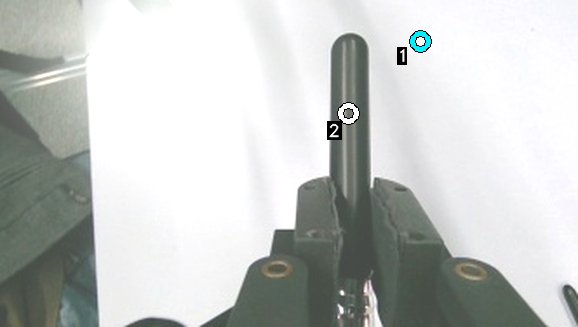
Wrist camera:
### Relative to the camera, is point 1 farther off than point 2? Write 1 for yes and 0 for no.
1

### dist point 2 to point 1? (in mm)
~195 mm

